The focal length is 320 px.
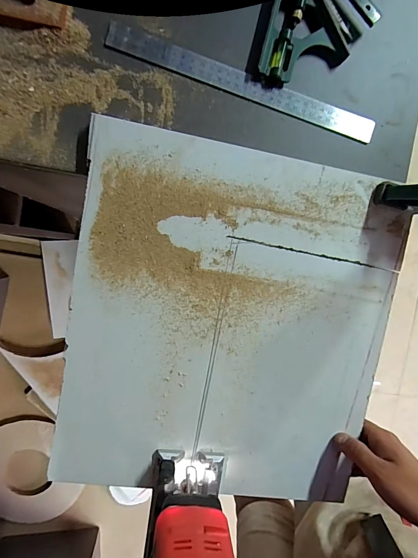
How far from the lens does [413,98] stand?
0.378m

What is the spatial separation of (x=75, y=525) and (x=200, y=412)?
1.139 metres

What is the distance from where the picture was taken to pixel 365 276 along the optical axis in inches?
14.84

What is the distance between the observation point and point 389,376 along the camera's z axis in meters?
1.282

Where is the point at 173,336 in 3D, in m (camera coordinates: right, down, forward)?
(-0.039, 0.063, 0.358)

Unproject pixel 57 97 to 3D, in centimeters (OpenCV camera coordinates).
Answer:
(-15.7, -18.6, 33.5)

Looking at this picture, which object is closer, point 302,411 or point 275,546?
point 302,411

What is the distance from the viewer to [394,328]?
127.1cm

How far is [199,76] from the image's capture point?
348mm

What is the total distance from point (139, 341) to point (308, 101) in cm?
32.6

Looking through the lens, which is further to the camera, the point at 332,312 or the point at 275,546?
the point at 275,546

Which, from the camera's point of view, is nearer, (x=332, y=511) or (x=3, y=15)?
(x=3, y=15)

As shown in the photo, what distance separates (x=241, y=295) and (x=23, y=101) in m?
0.301

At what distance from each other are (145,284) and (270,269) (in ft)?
0.454

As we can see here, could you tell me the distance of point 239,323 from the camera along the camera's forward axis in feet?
1.196

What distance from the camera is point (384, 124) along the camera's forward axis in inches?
14.80

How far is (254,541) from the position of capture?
0.566m

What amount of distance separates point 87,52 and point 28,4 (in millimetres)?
67

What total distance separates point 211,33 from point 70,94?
0.534 feet

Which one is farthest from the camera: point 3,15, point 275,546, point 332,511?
point 275,546

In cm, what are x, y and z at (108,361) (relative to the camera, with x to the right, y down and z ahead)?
(-10.9, 8.9, 35.2)

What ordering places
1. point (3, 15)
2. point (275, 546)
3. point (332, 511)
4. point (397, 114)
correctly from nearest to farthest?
1. point (3, 15)
2. point (397, 114)
3. point (332, 511)
4. point (275, 546)

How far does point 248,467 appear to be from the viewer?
38.8 cm
